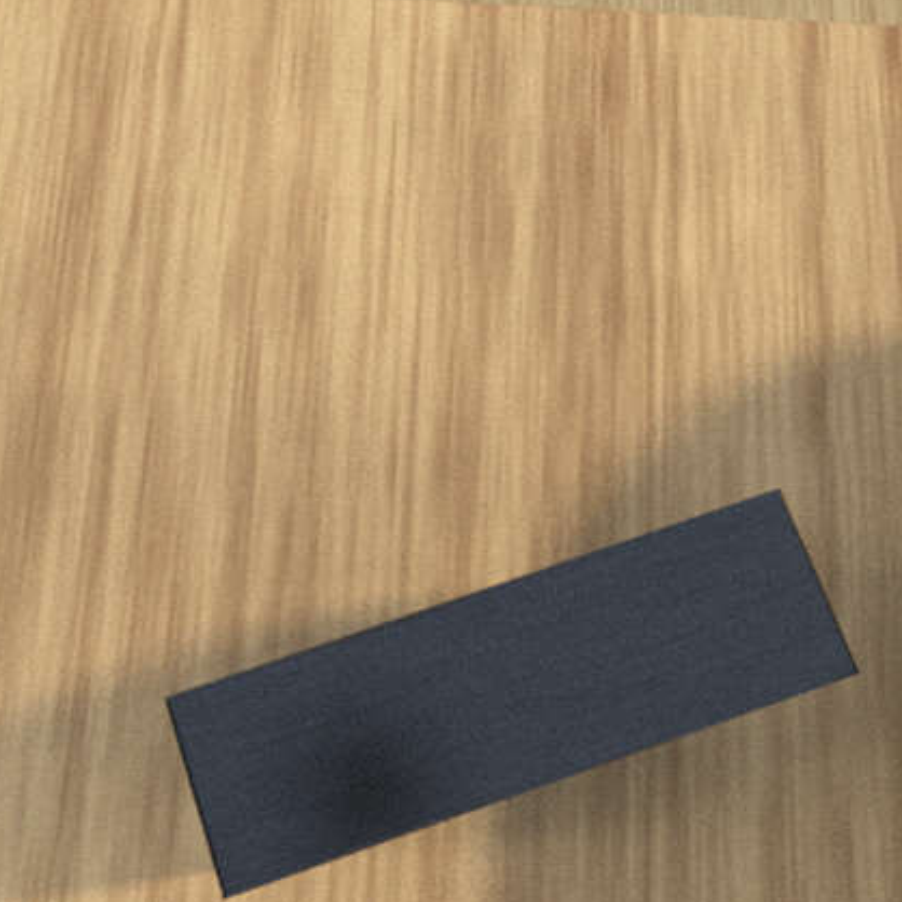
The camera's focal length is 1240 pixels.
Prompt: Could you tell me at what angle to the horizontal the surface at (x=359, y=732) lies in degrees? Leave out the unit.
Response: 0

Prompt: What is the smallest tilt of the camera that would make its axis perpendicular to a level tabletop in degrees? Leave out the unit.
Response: 15

